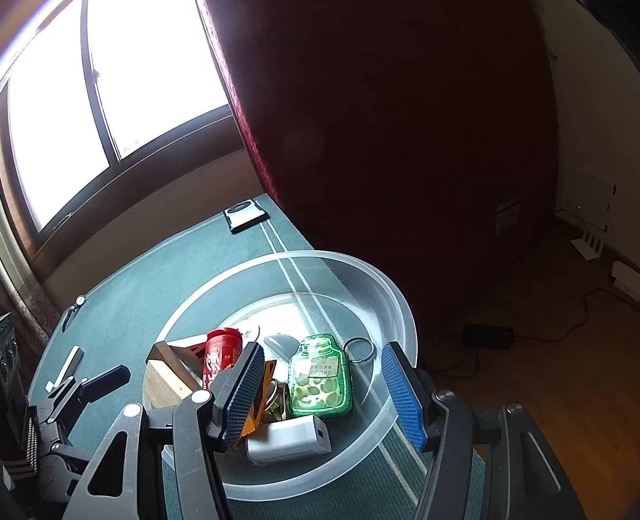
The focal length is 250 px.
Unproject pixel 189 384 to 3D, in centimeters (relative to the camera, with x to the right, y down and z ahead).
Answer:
(-9.7, 8.9, 15.1)

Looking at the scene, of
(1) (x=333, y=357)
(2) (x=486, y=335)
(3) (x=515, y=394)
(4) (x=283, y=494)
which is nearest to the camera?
(4) (x=283, y=494)

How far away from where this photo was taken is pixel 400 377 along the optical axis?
0.087 meters

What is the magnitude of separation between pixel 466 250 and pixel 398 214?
1.211 feet

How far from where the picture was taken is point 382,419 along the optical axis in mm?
107

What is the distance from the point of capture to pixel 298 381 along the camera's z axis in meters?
0.153

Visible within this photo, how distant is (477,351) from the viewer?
2.498 ft

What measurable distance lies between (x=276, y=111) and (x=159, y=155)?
421mm

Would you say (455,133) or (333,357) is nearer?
(333,357)

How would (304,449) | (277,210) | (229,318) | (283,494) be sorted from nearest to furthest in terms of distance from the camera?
(283,494), (304,449), (229,318), (277,210)

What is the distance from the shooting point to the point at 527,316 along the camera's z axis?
0.785m

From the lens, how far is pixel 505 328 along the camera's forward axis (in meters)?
0.758

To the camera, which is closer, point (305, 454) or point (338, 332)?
point (305, 454)

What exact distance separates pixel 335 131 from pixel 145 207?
0.602m

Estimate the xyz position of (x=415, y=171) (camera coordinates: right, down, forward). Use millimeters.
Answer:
(248, -239, 606)

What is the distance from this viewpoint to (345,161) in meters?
0.534

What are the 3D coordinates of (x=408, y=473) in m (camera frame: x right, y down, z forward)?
(0.051, 0.122, 0.100)

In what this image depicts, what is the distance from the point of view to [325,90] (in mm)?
454

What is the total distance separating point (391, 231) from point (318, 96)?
0.388 m

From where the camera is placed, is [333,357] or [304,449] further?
[333,357]

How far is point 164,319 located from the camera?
11.07 inches

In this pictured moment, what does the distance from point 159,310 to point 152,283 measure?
0.111 meters

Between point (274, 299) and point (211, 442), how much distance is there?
0.205 meters
